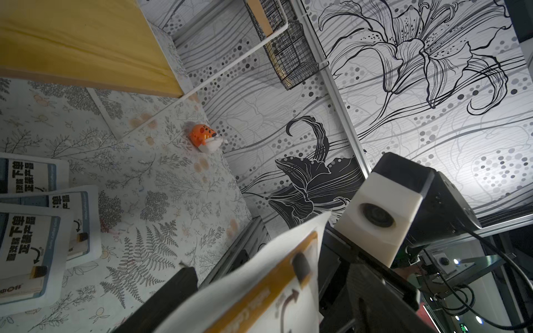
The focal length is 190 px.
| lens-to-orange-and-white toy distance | 21.6in. |
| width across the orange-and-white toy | 3.5in. |
